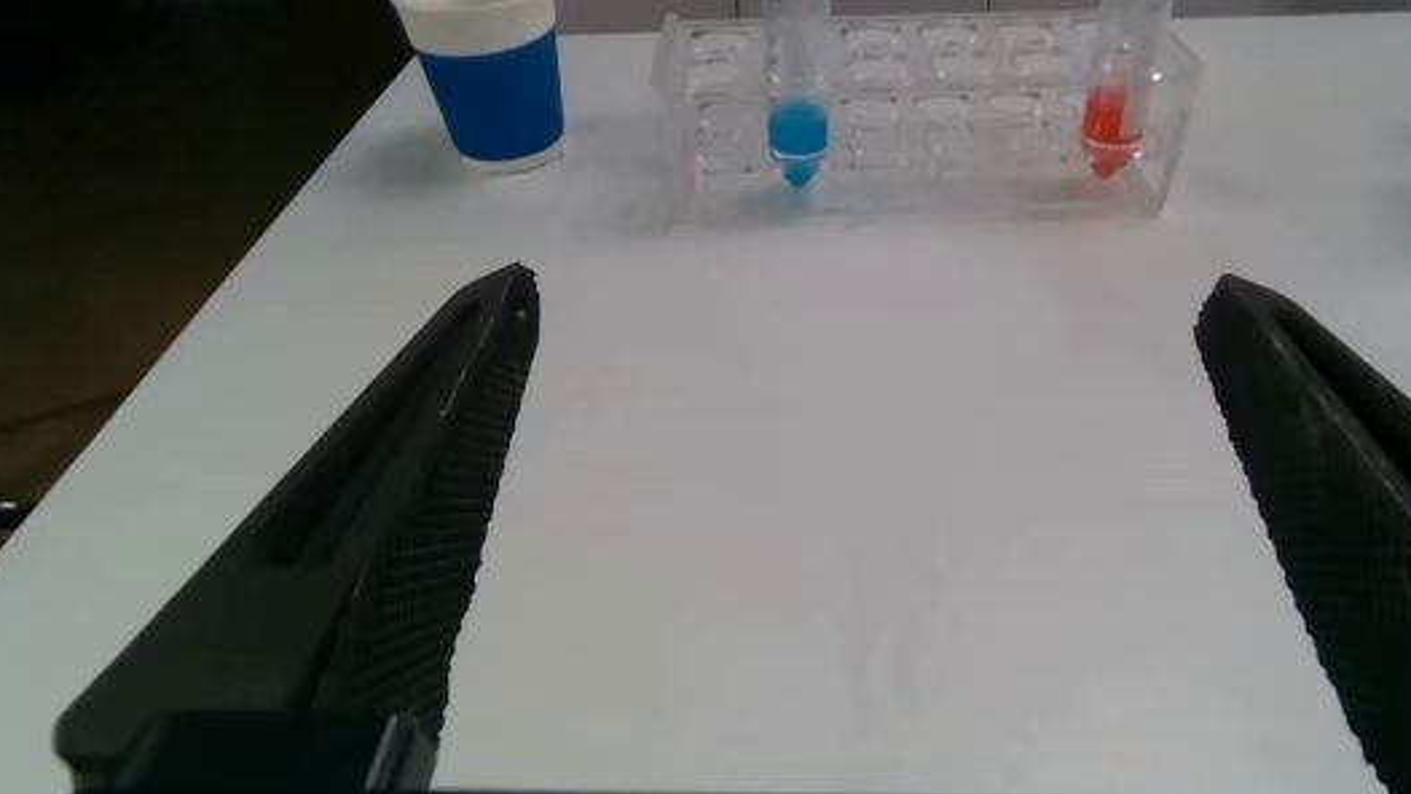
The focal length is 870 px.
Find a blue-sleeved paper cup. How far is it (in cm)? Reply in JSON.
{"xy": [476, 12], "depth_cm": 39.7}
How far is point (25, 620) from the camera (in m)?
0.263
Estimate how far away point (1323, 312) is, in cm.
35.6
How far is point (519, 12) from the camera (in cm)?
40.7
